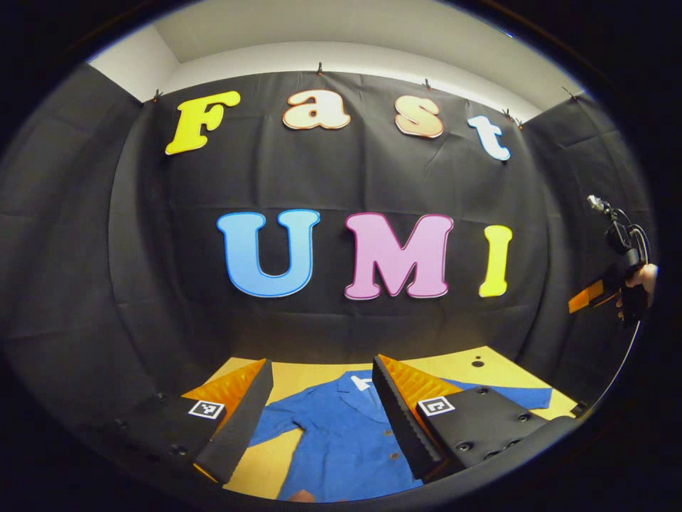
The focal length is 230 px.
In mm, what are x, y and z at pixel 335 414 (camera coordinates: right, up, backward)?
(-1, -462, -454)

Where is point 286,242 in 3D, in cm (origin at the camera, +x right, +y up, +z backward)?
(-17.1, 5.0, -70.1)

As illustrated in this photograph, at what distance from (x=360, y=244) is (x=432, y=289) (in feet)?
1.009

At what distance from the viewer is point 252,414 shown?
0.084m

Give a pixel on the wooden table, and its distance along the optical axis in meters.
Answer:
[319, 373], 0.688 meters

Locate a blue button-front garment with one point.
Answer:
(337, 434)

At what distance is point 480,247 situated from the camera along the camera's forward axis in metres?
0.746

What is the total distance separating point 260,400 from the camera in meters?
0.102

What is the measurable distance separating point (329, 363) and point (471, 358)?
0.569 m

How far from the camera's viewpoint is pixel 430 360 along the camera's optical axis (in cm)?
75.1

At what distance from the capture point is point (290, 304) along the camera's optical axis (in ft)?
2.404

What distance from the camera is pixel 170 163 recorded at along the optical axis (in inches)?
24.91

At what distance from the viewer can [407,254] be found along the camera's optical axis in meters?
0.724

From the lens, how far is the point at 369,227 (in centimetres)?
70.8

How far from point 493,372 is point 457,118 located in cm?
112.6

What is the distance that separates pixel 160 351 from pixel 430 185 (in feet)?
4.089
